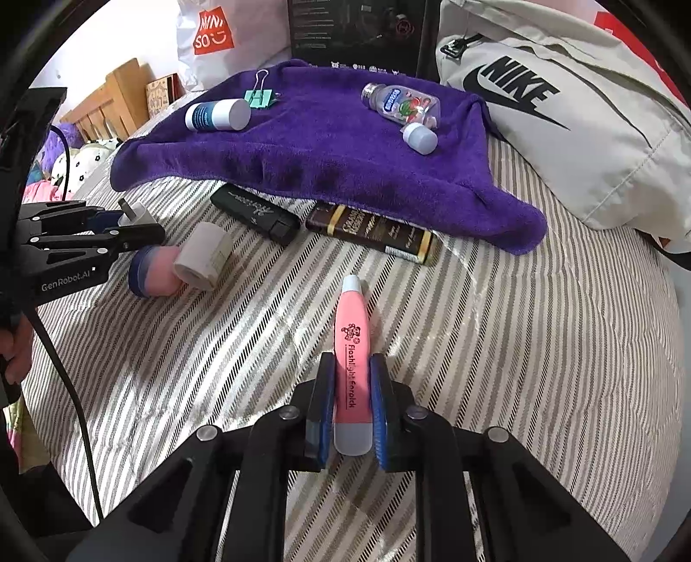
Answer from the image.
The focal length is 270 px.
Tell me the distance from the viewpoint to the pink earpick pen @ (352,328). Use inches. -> ~4.9 inches.
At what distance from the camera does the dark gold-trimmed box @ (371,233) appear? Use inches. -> ~5.9 inches.
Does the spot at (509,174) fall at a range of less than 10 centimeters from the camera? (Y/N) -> N.
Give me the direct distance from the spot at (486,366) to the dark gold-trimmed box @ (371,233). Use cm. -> ~9.8 centimeters.
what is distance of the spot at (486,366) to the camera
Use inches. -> ~4.9 inches.
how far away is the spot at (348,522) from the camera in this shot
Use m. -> ~0.089 meters.
